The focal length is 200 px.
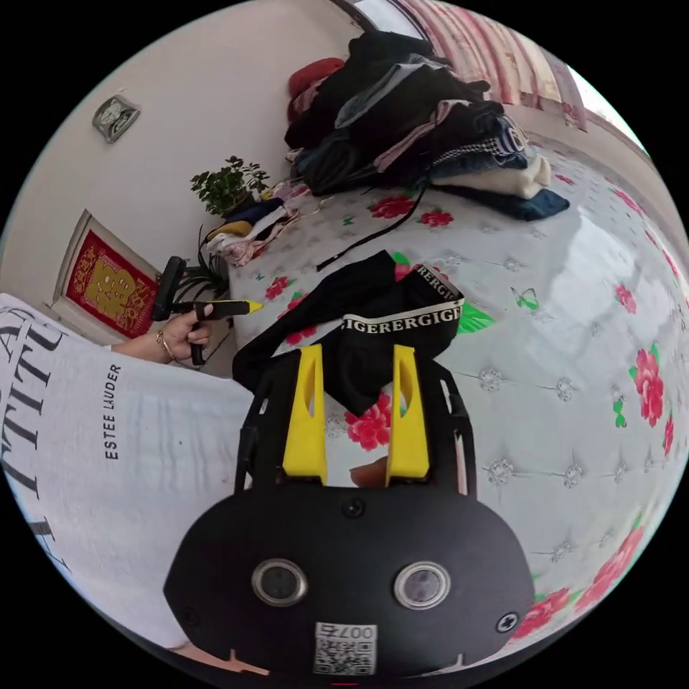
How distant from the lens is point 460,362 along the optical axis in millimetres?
267

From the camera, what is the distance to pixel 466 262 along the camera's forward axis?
1.095 ft

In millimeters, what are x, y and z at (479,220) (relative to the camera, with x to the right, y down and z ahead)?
(328, -318, 366)

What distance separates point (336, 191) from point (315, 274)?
1.859 ft

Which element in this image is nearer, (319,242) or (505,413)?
(505,413)

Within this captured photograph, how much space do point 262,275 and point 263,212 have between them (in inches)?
13.11

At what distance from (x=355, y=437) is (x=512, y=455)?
0.226m

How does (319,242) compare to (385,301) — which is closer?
(385,301)

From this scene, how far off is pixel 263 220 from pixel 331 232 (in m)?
0.347

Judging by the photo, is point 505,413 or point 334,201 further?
point 334,201

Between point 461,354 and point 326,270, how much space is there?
1.247ft

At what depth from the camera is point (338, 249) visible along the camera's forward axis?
1.692 feet

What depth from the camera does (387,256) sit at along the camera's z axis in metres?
0.408

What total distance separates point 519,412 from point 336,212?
2.580 ft

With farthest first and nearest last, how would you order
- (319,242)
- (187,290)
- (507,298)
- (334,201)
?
(187,290), (334,201), (319,242), (507,298)

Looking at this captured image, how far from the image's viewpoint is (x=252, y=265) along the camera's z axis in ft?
2.353

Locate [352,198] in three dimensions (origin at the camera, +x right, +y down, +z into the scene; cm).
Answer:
(2.7, -59.3, 65.3)

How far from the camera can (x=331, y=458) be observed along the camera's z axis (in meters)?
0.282

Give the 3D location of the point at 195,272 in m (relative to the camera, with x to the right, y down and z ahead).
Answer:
(-1.181, -0.618, 1.258)

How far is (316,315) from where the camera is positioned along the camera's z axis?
0.415 meters

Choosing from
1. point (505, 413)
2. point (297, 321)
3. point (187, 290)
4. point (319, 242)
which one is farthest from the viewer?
point (187, 290)

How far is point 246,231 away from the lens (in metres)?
0.661

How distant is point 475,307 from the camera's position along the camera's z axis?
291 millimetres
